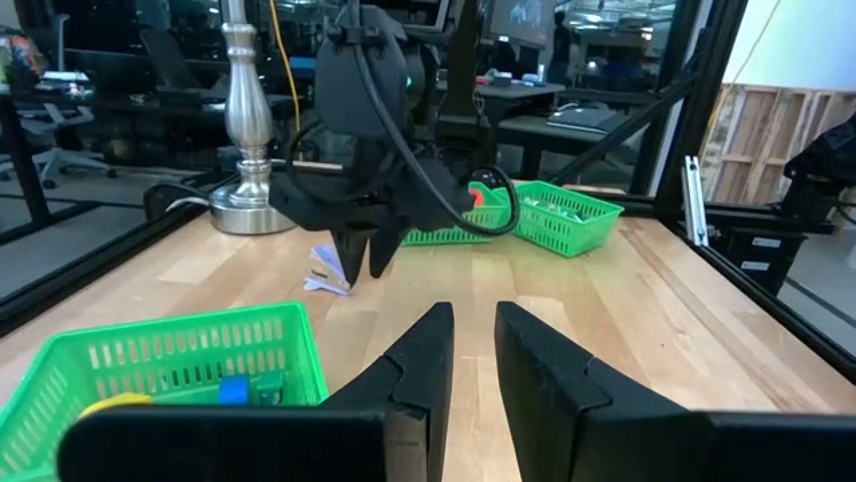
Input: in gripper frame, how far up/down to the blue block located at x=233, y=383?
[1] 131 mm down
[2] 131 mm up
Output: [1] 131 mm down
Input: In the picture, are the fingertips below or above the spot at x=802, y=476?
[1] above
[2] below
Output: [1] above
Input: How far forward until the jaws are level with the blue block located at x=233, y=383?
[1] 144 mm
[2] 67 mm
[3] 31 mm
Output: [1] 144 mm
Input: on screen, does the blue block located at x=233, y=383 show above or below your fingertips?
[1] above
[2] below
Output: [2] below
